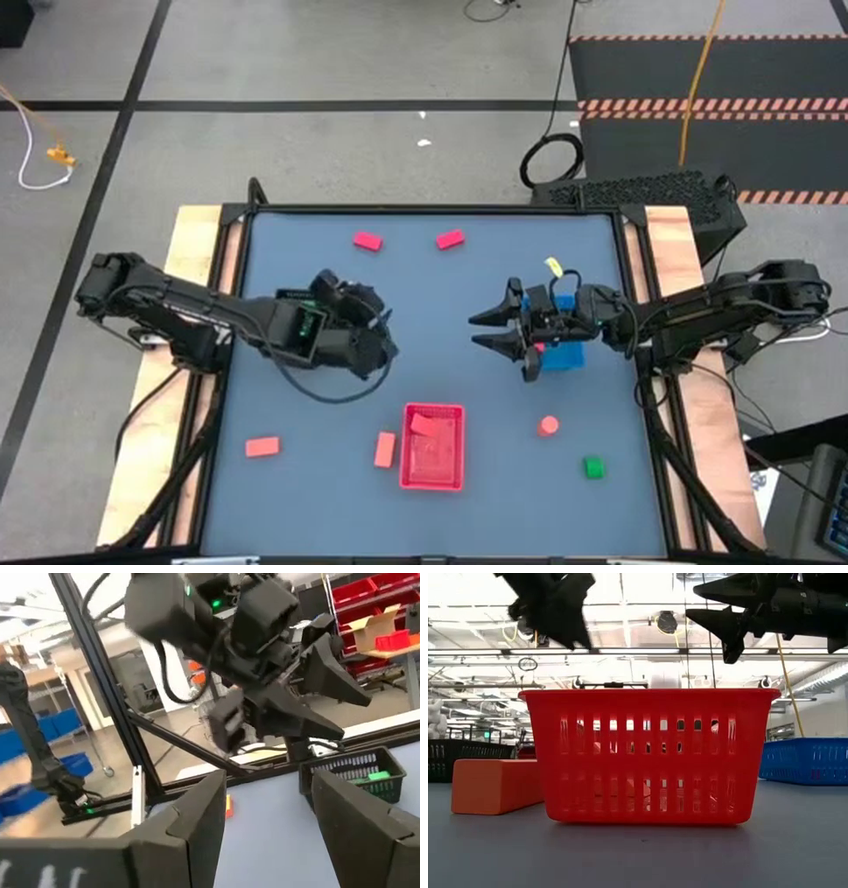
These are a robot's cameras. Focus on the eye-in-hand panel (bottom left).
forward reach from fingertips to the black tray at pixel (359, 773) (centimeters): 34.0
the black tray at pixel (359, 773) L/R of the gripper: right
